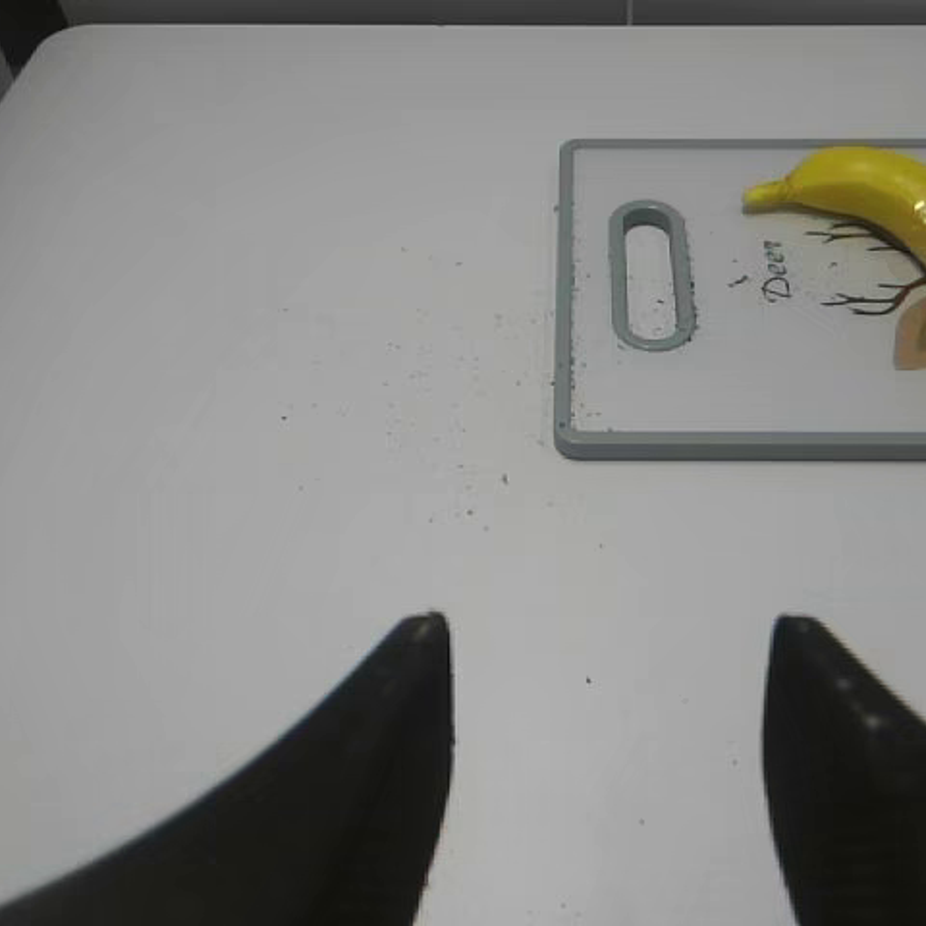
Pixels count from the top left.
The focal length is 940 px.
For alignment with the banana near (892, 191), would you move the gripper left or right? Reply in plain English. To grasp the banana near (892, 191), the jaws have to slide right.
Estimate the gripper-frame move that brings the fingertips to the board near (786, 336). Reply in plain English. In the end effector's frame, the offset from the fingertips to the board near (786, 336) is 8.9 cm to the right, 4.1 cm down and 33.9 cm forward.
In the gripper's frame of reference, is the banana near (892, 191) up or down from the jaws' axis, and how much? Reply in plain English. Aligning the fingers with the banana near (892, 191), as seen in the wrist camera, takes a vertical move of 2.1 cm up.
